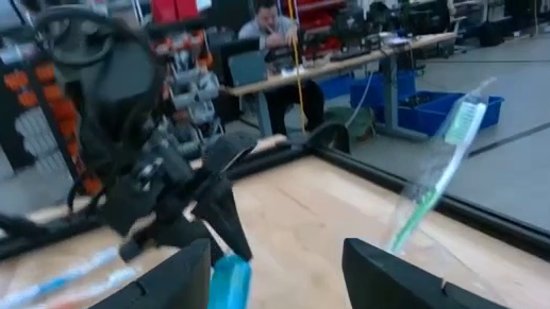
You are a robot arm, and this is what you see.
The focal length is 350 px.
Input: Does reaching the tube located at column 228, row 289 mean moving the hand left or right?
Output: Left.
Input: you're the gripper. is the green toothbrush located at column 427, row 201 less than 40 cm from your fingertips? (yes/no)
Output: Yes.
Input: Quick check: fingertips to the tube located at column 228, row 289, along the approach axis, how far?
Output: 14.7 cm.
Input: How far above or below the gripper's pointing line is the tube located at column 228, row 289 in the wrist camera image?
Output: Down 12.3 cm.
